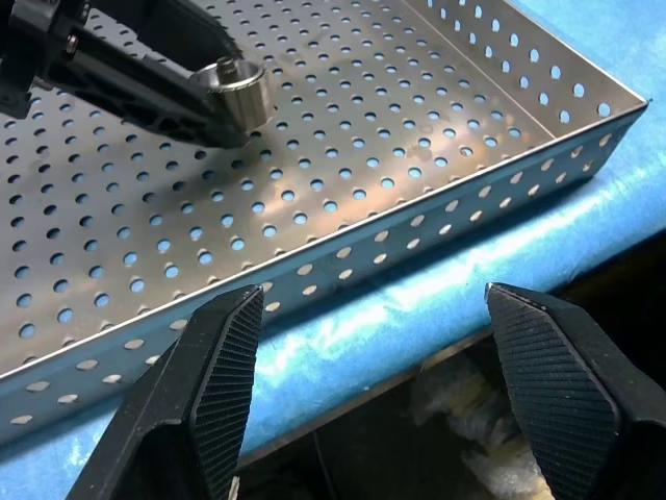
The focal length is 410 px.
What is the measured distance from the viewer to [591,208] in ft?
0.588

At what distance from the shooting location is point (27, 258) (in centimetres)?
17.4

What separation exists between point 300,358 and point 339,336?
17mm

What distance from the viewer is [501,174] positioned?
14.3 cm

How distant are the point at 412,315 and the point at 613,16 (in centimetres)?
26.3

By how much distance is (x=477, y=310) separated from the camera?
0.162m

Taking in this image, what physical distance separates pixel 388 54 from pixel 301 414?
0.198 m

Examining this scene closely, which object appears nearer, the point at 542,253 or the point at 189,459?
the point at 189,459

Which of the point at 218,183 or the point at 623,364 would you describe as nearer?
the point at 623,364

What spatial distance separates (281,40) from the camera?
0.252 meters

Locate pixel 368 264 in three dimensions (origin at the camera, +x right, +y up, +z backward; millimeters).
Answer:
(16, -6, -156)

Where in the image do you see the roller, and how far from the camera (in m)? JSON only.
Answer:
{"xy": [241, 93], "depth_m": 0.176}

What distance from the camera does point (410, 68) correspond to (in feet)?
0.752

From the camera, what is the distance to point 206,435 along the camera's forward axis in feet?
0.209

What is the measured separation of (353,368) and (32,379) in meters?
0.100

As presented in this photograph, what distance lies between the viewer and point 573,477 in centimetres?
6.8

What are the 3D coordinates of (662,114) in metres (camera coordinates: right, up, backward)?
(0.171, 0.069, -0.208)

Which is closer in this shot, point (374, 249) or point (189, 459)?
point (189, 459)
